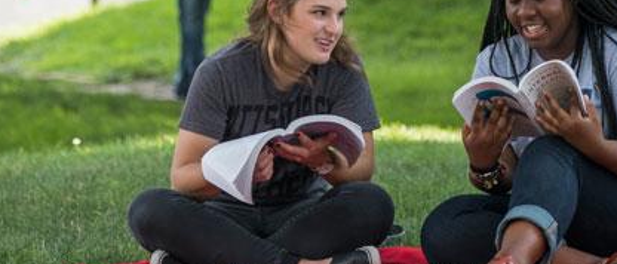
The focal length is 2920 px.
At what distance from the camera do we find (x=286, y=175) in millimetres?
8156

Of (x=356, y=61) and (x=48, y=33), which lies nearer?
(x=356, y=61)

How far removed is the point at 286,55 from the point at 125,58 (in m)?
17.0

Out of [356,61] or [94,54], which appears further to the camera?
[94,54]

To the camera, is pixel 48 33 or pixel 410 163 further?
pixel 48 33

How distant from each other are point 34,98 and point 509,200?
10273mm

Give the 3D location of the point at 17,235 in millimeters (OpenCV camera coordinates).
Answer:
(-962, 340, 9619)

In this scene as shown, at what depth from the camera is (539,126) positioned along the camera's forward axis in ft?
24.0

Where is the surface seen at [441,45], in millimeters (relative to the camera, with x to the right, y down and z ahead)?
(1060, -693, 23297)

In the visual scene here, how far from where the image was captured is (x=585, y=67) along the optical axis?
25.0ft

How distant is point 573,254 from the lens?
7579 millimetres

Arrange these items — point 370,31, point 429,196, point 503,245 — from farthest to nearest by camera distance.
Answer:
point 370,31 > point 429,196 > point 503,245

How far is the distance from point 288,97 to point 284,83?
0.14ft

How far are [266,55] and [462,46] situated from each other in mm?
15097

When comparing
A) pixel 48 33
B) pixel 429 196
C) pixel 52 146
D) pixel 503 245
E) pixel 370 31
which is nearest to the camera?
pixel 503 245

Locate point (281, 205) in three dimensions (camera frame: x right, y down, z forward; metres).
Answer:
(-0.08, 0.21, 8.20)

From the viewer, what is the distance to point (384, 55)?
76.2 feet

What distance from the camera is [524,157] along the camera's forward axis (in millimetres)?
7278

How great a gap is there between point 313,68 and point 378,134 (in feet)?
24.7

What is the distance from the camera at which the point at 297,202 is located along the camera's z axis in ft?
26.9

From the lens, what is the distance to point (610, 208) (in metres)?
7.42

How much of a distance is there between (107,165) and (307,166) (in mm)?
5164

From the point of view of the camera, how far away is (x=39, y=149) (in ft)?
51.8
